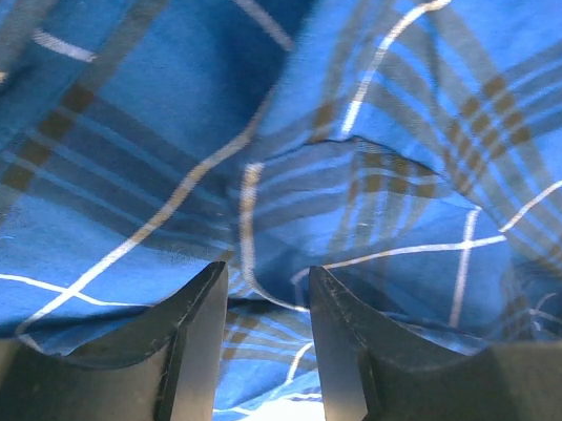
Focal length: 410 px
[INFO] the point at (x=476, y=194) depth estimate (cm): 17
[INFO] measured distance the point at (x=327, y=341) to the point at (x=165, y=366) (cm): 5
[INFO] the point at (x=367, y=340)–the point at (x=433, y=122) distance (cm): 8
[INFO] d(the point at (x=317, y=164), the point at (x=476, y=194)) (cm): 8
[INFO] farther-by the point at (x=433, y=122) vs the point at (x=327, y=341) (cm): 3
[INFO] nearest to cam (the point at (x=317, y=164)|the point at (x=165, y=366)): point at (x=165, y=366)
